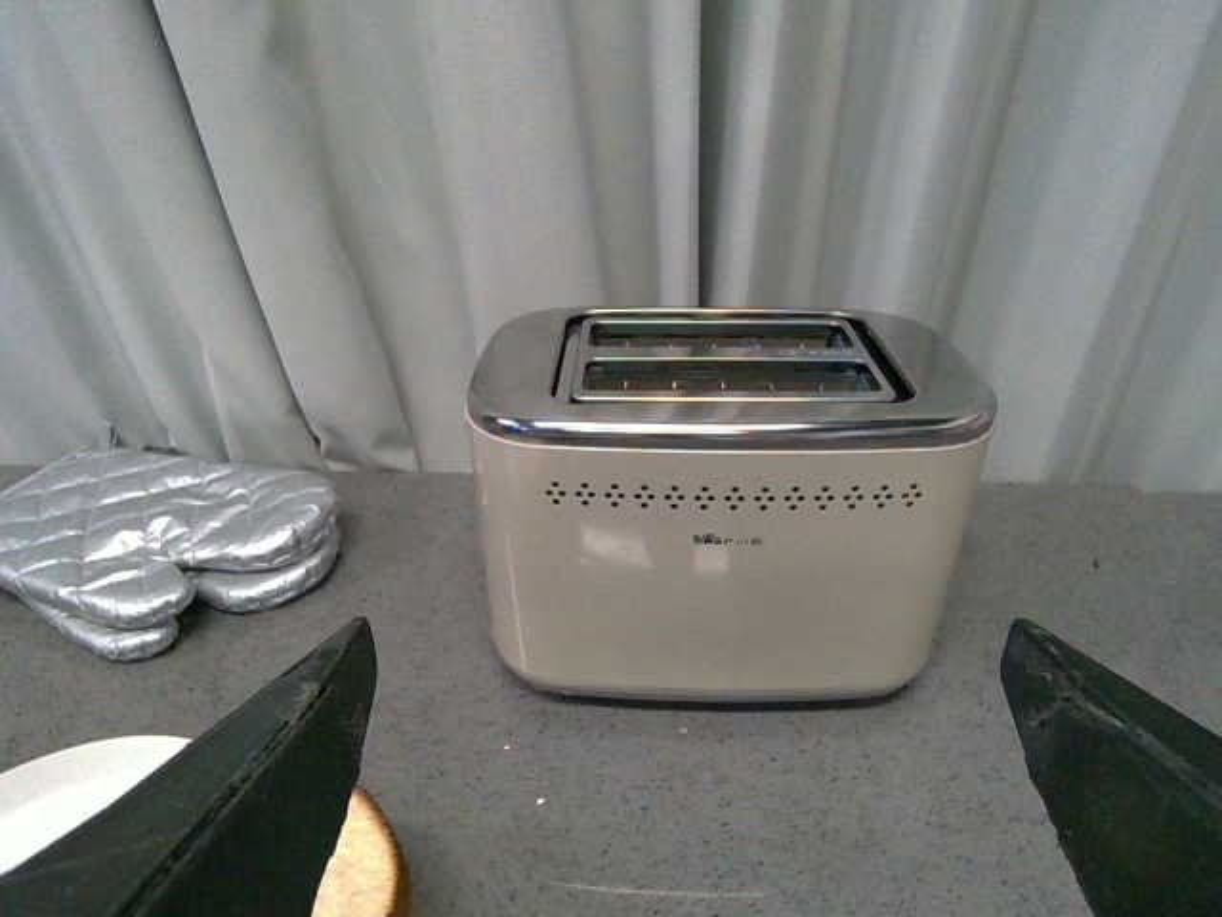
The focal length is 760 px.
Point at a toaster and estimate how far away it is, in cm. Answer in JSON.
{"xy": [728, 495], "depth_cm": 33.7}
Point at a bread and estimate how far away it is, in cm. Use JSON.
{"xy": [363, 883], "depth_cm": 30.7}
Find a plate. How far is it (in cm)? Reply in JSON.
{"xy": [52, 793], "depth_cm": 36.1}
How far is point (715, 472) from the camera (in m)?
0.33
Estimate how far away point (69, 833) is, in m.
0.06
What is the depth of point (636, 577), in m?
0.37
